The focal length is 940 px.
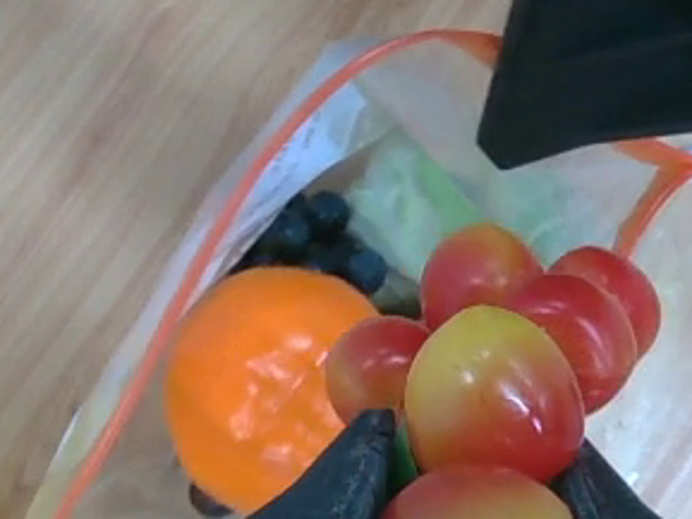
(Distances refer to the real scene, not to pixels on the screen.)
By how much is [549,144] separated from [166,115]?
0.932ft

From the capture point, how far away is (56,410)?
1.448 ft

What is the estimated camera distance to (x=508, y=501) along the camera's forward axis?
104mm

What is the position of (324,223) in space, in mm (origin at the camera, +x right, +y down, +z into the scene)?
(-7, -14, 368)

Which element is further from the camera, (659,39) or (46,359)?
(46,359)

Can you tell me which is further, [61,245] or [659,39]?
[61,245]

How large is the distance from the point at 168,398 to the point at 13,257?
177 millimetres

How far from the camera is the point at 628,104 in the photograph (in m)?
0.208

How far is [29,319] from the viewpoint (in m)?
0.452

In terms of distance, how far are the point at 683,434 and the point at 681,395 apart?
1.8 centimetres

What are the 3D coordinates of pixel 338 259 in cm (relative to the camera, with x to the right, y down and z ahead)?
(-0.2, 0.0, 36.6)

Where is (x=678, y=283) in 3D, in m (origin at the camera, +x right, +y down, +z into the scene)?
(0.163, 0.011, 0.441)

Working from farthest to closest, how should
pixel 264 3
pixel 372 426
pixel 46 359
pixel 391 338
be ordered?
pixel 264 3 > pixel 46 359 > pixel 391 338 > pixel 372 426

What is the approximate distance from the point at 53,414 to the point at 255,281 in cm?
17.1

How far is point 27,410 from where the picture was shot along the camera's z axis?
442 millimetres

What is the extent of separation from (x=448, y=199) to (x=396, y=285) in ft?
0.128

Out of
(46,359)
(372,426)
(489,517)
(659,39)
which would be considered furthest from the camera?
(46,359)

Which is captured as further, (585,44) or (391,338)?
(585,44)

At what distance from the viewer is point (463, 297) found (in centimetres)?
15.6

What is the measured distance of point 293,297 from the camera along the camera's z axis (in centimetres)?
31.1

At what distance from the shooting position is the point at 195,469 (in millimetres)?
310

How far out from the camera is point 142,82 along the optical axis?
0.477 m

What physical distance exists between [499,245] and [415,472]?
48 millimetres
